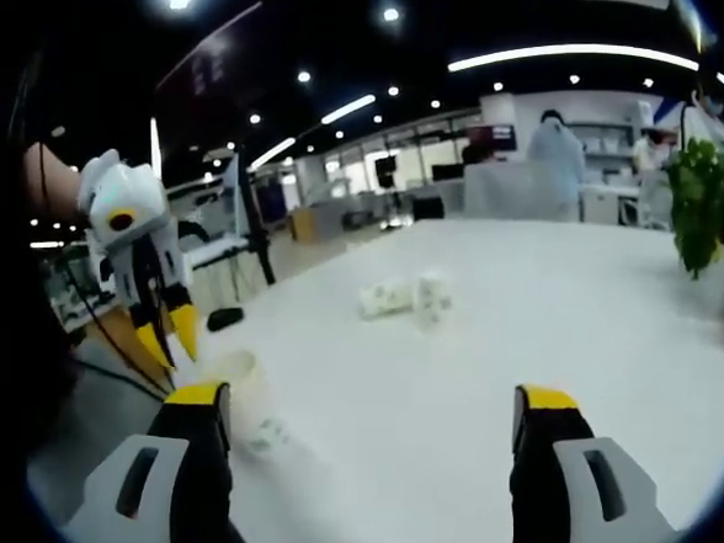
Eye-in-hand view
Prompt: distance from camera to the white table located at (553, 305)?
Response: Depth: 34.0 cm.

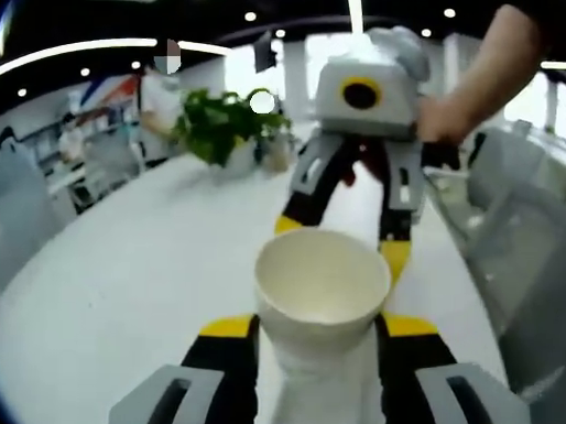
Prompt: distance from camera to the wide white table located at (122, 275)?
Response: Depth: 35.8 cm.

